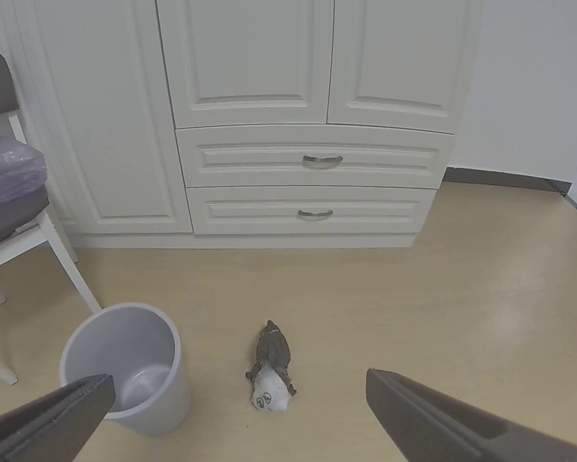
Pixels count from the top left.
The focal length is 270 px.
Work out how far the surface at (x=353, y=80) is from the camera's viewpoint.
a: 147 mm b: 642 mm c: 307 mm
b
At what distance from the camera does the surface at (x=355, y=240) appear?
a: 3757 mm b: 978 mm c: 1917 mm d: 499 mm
b
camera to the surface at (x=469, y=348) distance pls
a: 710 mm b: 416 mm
a
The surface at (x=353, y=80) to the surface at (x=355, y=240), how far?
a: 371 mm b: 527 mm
b
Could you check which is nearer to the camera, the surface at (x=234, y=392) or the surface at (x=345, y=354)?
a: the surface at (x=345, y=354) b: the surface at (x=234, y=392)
b
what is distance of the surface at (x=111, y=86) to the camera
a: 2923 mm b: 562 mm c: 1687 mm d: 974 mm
b
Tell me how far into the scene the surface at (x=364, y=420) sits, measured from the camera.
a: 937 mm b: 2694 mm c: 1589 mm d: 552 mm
d
